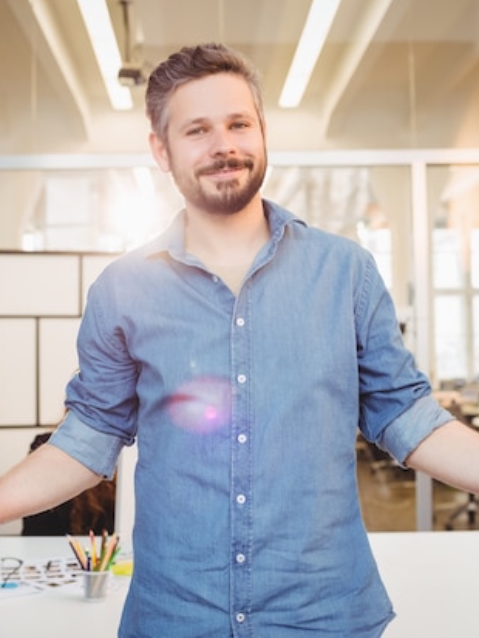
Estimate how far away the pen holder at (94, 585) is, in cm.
192.0
